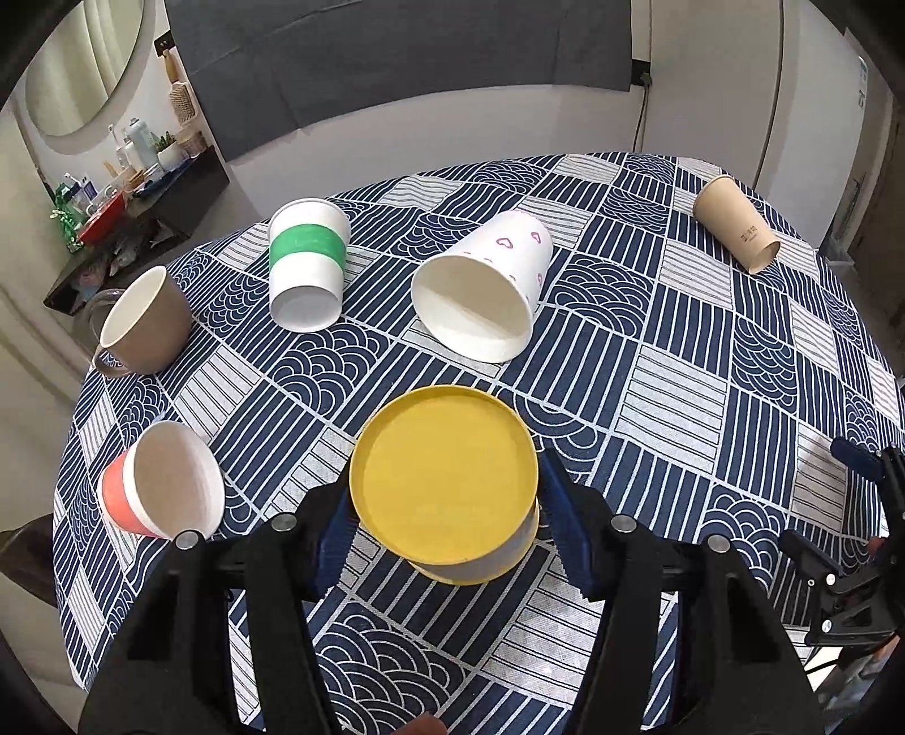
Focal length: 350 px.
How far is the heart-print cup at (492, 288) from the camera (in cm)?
19.0
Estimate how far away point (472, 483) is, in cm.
9.1
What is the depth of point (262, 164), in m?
0.732
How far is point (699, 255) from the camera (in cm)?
25.7
